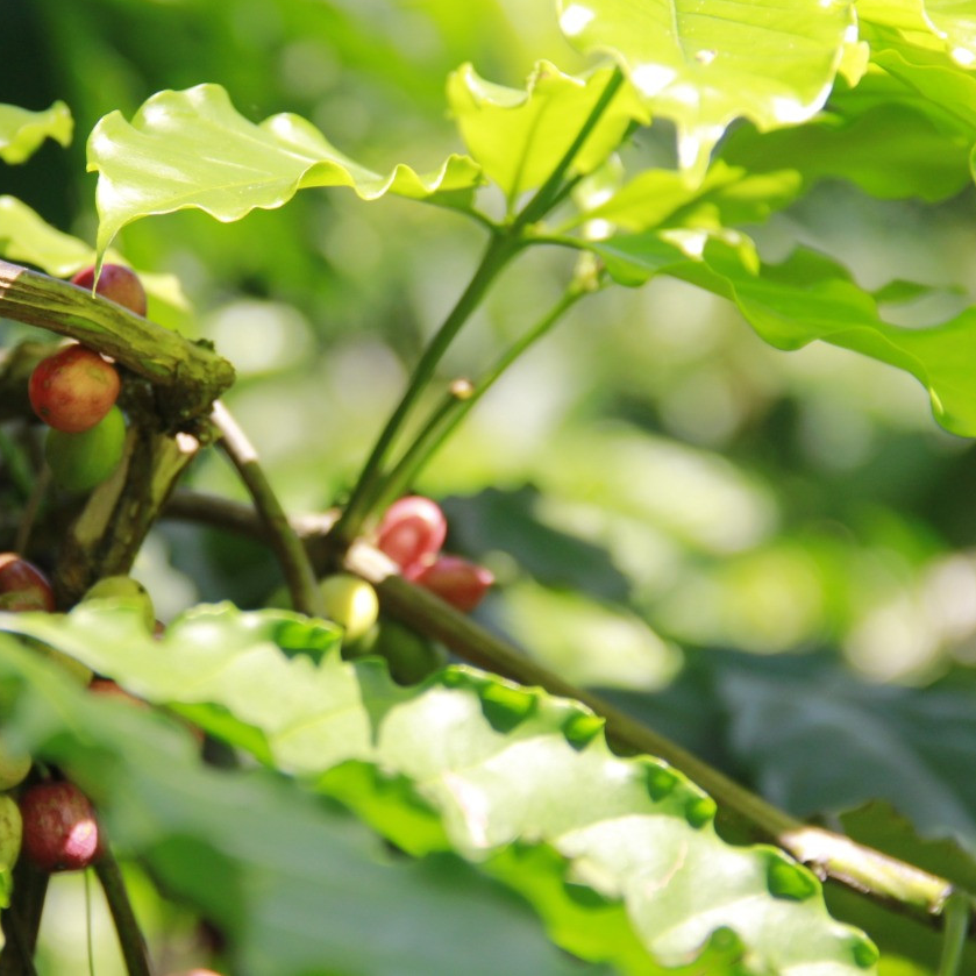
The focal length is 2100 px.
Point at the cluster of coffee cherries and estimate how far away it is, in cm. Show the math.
Position in the image: (1, 768)
Opposite edges: (11, 553), (28, 860)
Apparent size = √((28 - 11)² + (860 - 553)²) = 307 px
Physical size ≈ 4.7 cm
Depth = focal length × physical size / apparent size = 2100 × 4.7 / 307 = 32.1 cm
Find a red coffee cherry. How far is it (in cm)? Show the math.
Position in the image: (72, 390)
Opposite edges: (33, 408), (113, 369)
Apparent size = √((113 - 33)² + (408 - 369)²) = 89 px
Physical size ≈ 1.4 cm
Depth = focal length × physical size / apparent size = 2100 × 1.4 / 89 = 33.0 cm
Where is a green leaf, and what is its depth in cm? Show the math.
Position in the image: (478, 775)
Opposite edges: (26, 626), (871, 948)
Apparent size = √((871 - 26)² + (948 - 626)²) = 904 px
Physical size ≈ 12.1 cm
Depth = focal length × physical size / apparent size = 2100 × 12.1 / 904 = 28.1 cm
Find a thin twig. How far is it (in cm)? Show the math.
Position in the image: (271, 514)
Opposite edges: (218, 401), (319, 615)
Apparent size = √((319 - 218)² + (615 - 401)²) = 237 px
Physical size ≈ 4.1 cm
Depth = focal length × physical size / apparent size = 2100 × 4.1 / 237 = 36.3 cm
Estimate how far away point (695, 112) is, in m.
0.280
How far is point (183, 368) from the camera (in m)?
0.326
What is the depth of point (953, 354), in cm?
33.3
